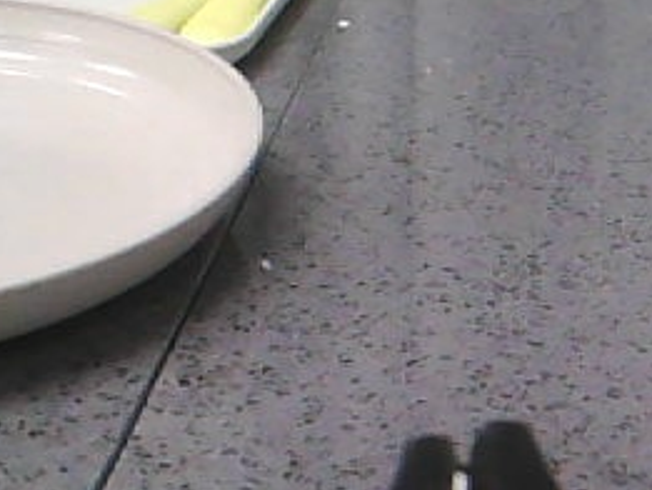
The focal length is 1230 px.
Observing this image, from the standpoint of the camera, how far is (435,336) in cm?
29.6

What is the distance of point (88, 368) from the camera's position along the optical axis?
28.0 centimetres

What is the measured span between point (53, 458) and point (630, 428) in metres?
0.121

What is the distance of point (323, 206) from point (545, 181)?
0.238ft

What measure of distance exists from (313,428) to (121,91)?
6.56 inches

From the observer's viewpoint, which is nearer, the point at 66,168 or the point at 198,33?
the point at 66,168

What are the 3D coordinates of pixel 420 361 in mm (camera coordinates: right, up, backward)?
(22, -27, -286)

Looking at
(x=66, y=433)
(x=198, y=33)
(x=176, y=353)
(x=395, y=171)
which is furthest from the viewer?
(x=198, y=33)

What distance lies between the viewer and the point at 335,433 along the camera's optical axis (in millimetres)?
262

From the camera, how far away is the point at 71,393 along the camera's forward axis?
0.271 m

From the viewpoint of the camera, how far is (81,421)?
10.33 inches

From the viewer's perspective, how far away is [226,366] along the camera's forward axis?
0.281 metres

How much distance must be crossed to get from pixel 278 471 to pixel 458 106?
0.209m

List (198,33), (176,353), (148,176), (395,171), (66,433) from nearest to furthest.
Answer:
(66,433)
(176,353)
(148,176)
(395,171)
(198,33)

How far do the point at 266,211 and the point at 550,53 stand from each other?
0.182m

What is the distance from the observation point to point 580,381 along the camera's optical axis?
0.282 m

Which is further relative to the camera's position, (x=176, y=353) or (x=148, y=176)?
(x=148, y=176)

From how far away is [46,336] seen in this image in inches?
11.40

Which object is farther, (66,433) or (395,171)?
(395,171)

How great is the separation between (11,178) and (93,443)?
4.71 inches

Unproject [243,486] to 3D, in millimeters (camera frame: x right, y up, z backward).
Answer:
(-16, -47, -247)

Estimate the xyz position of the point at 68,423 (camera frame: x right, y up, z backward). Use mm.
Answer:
(-52, -36, -262)

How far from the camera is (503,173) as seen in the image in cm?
38.0
